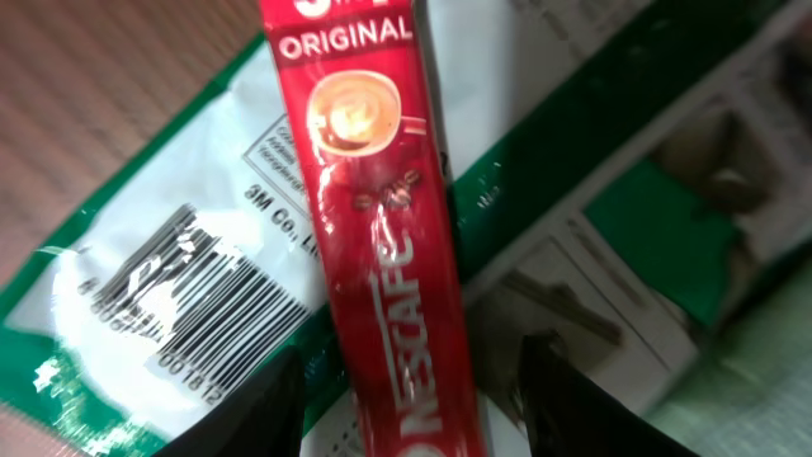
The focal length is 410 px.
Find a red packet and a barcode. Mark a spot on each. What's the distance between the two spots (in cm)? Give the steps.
Red packet: pixel (343, 39), depth ≈ 7.6 cm
Barcode: pixel (190, 296), depth ≈ 8.9 cm
Offset in the image plane ≈ 6.1 cm
Depth offset = 8.9 - 7.6 = 1.3 cm
Distance = sqrt(offset in the image plane^2 + depth offset^2) = sqrt(6.1^2 + 1.3^2) = 6.2 cm
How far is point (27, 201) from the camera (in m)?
0.094
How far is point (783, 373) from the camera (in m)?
0.101
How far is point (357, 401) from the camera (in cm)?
9.2
